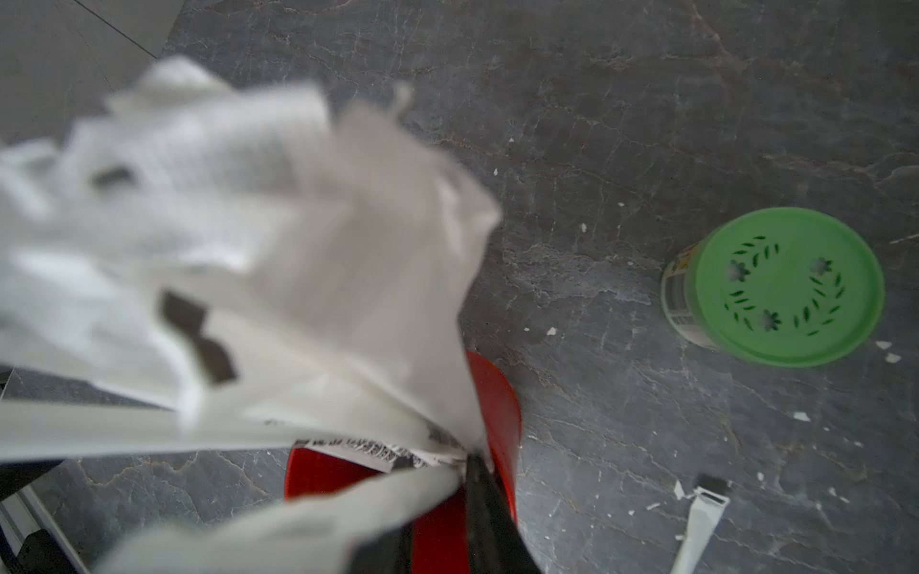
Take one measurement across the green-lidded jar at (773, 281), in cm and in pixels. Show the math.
True size: about 6.8 cm
Opposite edges: (760, 363), (786, 207)
Apparent size = sqrt((786 - 760)^2 + (363 - 207)^2) = 158 px
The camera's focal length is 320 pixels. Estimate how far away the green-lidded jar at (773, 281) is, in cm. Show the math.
Distance = focal length * true size / apparent size = 320 * 6.8 / 158 = 13.8 cm
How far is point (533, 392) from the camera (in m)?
0.215
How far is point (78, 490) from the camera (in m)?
0.318
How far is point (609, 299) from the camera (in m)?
0.208
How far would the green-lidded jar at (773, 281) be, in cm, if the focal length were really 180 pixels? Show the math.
Distance = focal length * true size / apparent size = 180 * 6.8 / 158 = 7.7 cm
